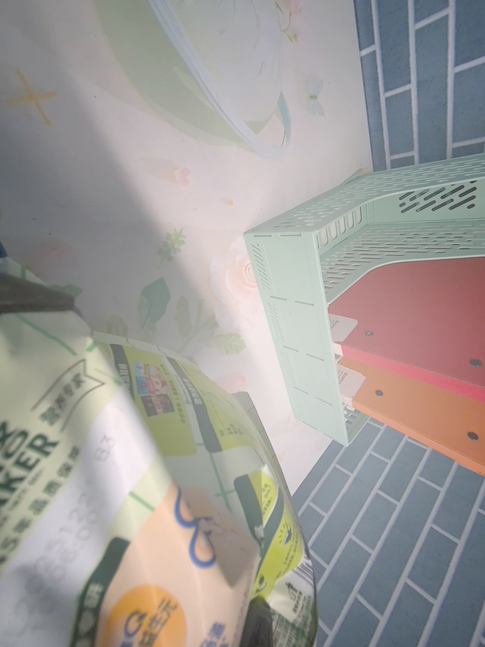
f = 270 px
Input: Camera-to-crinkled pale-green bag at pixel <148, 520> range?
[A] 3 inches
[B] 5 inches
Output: A
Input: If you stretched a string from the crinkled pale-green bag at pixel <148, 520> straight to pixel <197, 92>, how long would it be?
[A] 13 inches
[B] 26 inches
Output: A
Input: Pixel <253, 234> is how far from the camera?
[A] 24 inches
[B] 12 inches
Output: B
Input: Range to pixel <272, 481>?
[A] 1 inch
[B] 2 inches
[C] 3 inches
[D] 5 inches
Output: D
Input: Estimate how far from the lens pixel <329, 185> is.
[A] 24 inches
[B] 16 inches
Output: B
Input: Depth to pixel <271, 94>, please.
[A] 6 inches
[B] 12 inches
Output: B
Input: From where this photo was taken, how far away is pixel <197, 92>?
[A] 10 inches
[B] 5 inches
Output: A
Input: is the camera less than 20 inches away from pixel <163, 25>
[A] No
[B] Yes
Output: B
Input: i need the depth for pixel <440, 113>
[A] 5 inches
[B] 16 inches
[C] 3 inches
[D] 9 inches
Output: B
